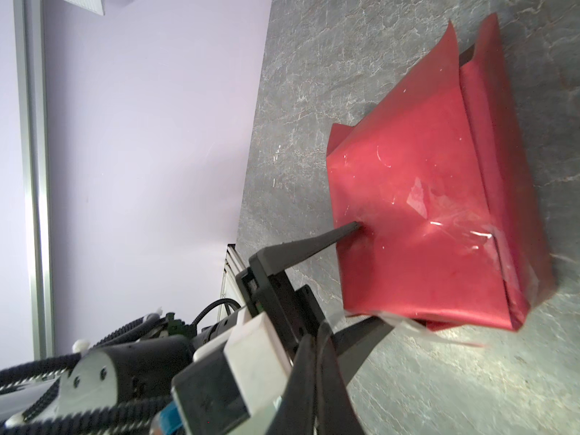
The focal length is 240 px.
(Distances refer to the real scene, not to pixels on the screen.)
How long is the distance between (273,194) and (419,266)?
387mm

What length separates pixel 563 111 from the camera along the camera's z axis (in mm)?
143

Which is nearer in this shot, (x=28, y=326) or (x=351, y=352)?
(x=351, y=352)

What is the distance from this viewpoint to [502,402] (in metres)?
0.17

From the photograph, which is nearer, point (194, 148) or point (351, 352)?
point (351, 352)

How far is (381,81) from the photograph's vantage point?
0.900 feet

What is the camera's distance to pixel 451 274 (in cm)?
13.4

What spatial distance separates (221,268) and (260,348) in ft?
2.22

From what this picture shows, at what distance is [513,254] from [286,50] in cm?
50.4

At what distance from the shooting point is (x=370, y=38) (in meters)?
0.29

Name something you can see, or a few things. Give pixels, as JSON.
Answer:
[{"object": "blurred clear strip", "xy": [407, 325]}]

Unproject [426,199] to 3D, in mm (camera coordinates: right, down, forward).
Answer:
(87, -10, 147)

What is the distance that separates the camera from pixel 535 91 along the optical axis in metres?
0.16

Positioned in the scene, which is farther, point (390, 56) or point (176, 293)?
point (176, 293)

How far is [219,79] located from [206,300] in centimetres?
57.8

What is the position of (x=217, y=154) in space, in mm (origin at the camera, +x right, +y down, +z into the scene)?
(-180, -149, 637)

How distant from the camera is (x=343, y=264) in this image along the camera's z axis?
21.5 cm

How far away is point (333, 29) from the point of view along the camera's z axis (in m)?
0.35
